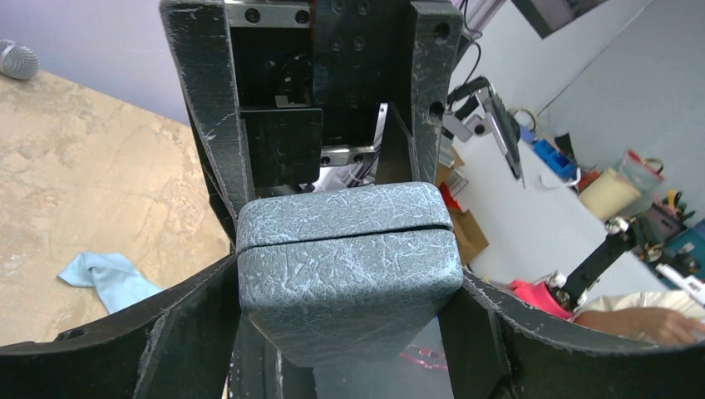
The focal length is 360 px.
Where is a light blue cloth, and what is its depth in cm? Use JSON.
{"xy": [101, 270], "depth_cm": 39.3}
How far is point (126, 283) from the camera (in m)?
0.409
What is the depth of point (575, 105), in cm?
280.4
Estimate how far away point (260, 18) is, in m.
0.146
